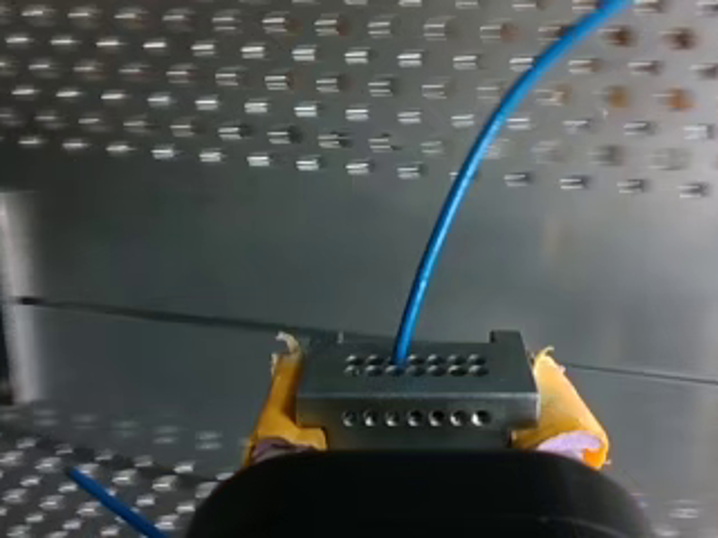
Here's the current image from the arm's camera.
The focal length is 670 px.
What's the distance from my viewpoint to the surface at (315, 45), in cm? Reply in plain English.
=> In camera coordinates, the surface at (315, 45) has a depth of 25.3cm.
Report the depth value at the surface at (81, 323). Use cm. Reply in plain English.
=> The z-distance from the camera to the surface at (81, 323) is 30.5cm.
Please report the distance between the lens and the surface at (129, 146). Use cm. Reply in plain English.
=> From the viewpoint of this photo, the surface at (129, 146) is 28.1cm away.
camera to the surface at (120, 393) distance pls
Use cm. Reply in plain English.
=> The scene depth at the surface at (120, 393) is 30.8cm.
What's the z-distance of the surface at (232, 279) from the camera, in cm? Reply in plain English.
=> The estimated depth of the surface at (232, 279) from the camera is 28.3cm.
